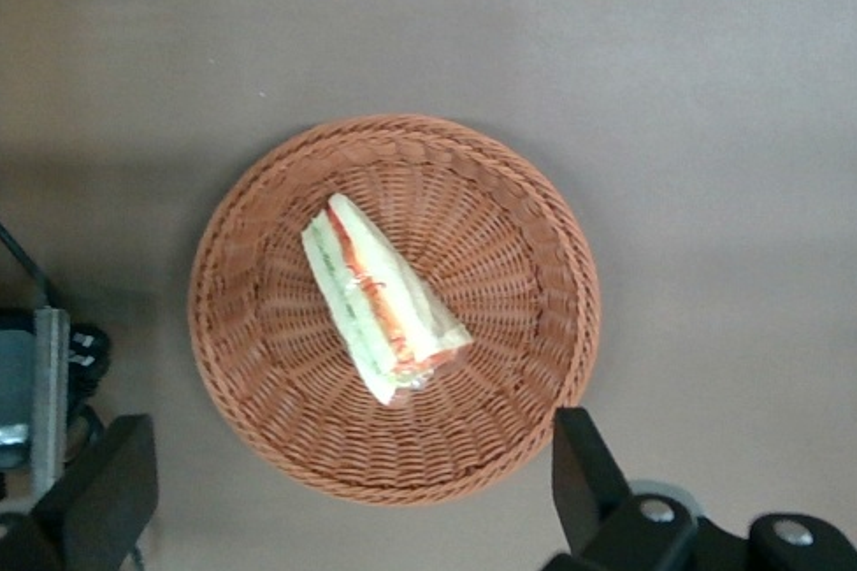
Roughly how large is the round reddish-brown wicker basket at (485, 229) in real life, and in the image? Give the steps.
True span ≈ 29.2 cm
Edge pixels: (190, 310), (597, 310)
Span in the image = 597 - 190 = 407 px
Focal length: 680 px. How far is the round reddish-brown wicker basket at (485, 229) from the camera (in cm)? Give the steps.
Depth = focal length · true span / span in the image = 680 · 29.2 / 407 = 48.8 cm
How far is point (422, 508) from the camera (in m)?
0.571
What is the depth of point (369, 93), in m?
0.515
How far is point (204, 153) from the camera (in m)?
0.522
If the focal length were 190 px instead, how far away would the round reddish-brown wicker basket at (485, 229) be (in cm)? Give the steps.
Depth = focal length · true span / span in the image = 190 · 29.2 / 407 = 13.6 cm
